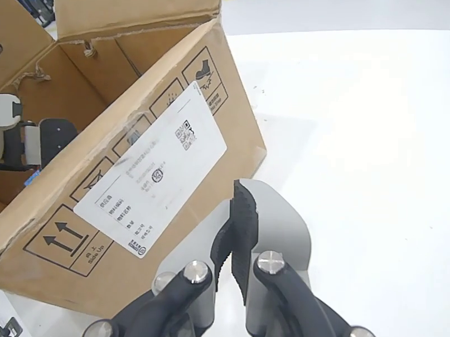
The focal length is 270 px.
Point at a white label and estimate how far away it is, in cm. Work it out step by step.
Location: (151, 168)
Endpoints: (106, 235), (212, 115)
Size in pixels = √((212 − 106)² + (235 − 115)²) = 160 px
Actual size ≈ 12.6 cm
Depth = focal length × actual size / size in pixels = 270 × 12.6 / 160 = 21.3 cm
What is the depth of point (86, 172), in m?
0.158
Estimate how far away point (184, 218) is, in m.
0.236
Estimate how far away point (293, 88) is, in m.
0.379
